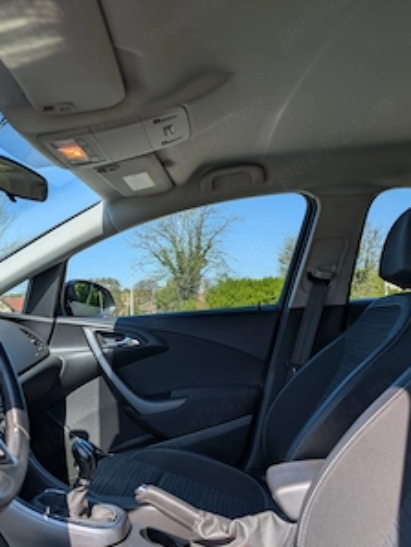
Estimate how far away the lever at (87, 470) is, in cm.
100.0
